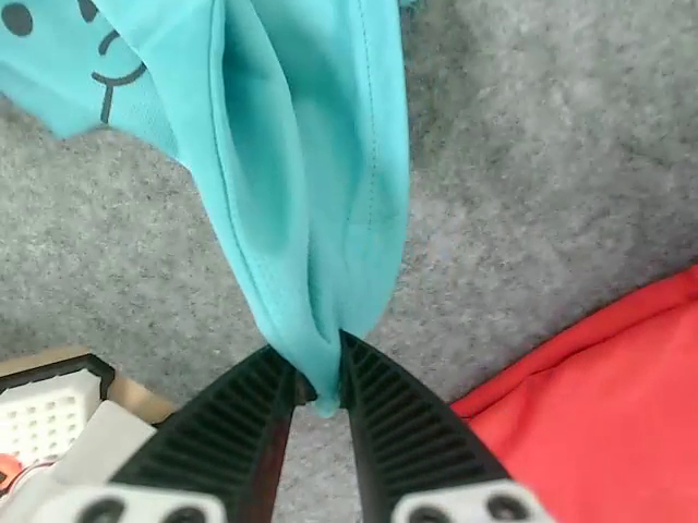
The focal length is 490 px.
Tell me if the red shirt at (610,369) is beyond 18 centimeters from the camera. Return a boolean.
true
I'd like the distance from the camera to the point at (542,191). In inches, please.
Approximately 8.2 inches.
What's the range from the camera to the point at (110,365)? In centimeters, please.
Maybe 24.6 centimeters.
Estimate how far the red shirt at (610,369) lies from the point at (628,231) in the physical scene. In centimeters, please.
It comes to 6.2 centimeters.
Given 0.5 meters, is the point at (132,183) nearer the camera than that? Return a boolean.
true
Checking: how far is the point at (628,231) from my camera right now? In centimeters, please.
Roughly 21.4 centimeters.
